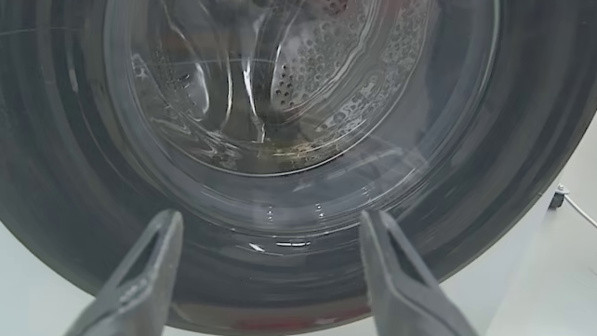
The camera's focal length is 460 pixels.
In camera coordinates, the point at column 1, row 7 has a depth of 252 millimetres.
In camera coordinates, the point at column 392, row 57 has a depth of 406 millimetres.
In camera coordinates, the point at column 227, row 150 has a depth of 406 millimetres.
